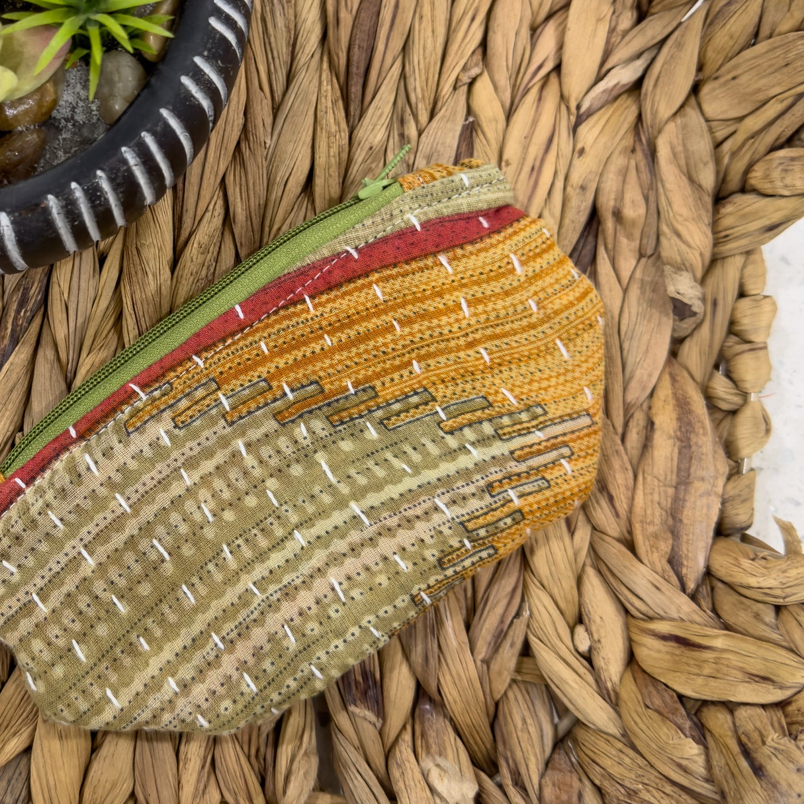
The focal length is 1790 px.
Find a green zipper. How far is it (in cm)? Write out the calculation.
Location: (204, 312)
Edges: (0, 467), (405, 153)
Span in the image = √((405 - 0)² + (467 - 153)²) = 512 px
Physical span ≈ 12.4 cm
Depth = focal length · physical span / span in the image = 1790 · 12.4 / 512 = 43.4 cm
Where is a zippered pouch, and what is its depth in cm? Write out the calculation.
Location: (296, 460)
Edges: (21, 656), (572, 265)
Span in the image = √((572 - 21)² + (656 - 265)²) = 676 px
Physical span ≈ 16.1 cm
Depth = focal length · physical span / span in the image = 1790 · 16.1 / 676 = 42.6 cm
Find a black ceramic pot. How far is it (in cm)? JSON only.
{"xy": [35, 201], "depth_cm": 37.3}
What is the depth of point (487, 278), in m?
0.431
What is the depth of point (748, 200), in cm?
45.3
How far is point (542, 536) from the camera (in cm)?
44.3
